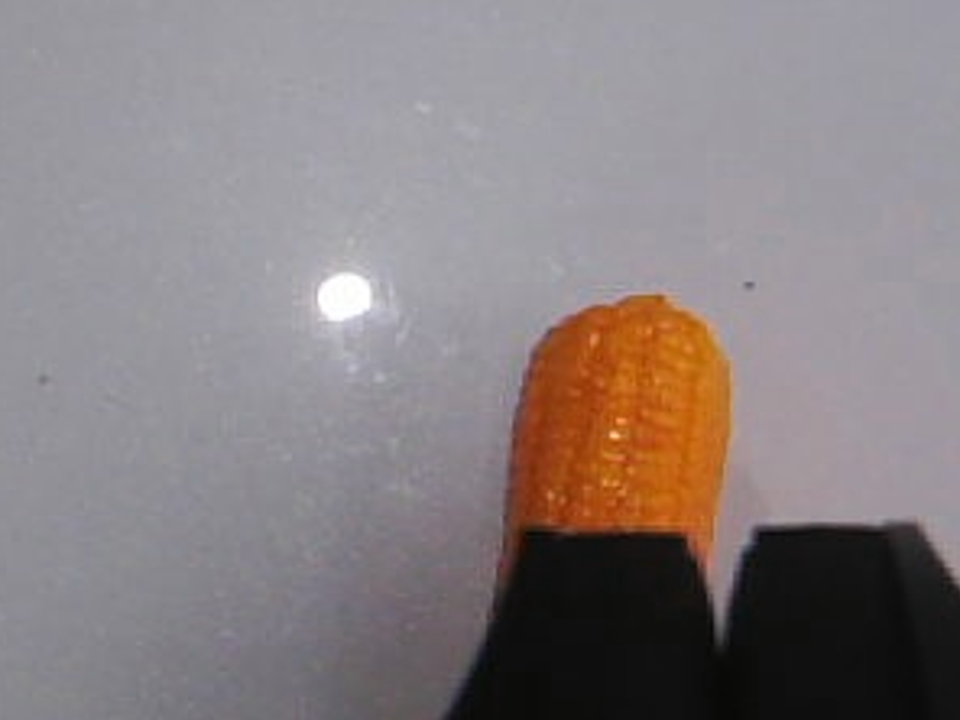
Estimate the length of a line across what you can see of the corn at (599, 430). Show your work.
Real size ≈ 4.2 cm
Edge pixels: (517, 424), (727, 440)
Size in the image = sqrt((727 - 517)^2 + (440 - 424)^2) = 211 px
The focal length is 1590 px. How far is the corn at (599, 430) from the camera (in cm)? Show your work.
Depth = focal length * real size / size in the image = 1590 * 4.2 / 211 = 31.6 cm
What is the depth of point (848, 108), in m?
0.41
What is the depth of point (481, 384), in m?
0.37
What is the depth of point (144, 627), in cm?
33.4
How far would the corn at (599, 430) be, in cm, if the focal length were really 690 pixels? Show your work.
Depth = focal length * real size / size in the image = 690 * 4.2 / 211 = 13.7 cm
